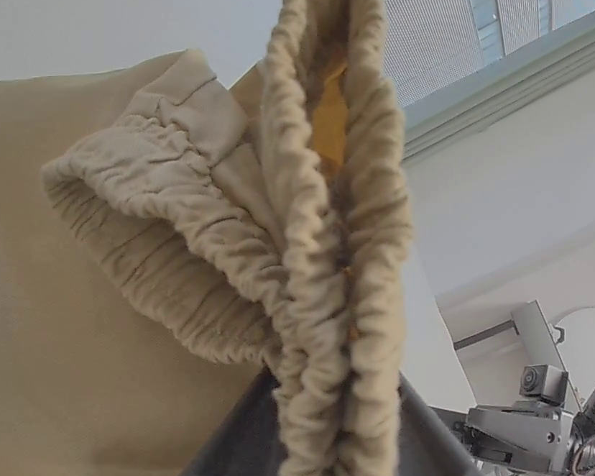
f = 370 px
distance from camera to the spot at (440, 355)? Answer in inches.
34.4in
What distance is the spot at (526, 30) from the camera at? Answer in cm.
148.8cm
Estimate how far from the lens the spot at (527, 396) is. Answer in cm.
29.0cm
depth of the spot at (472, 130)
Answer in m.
1.884m
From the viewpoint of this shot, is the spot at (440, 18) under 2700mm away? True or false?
true
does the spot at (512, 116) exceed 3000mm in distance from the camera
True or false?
false
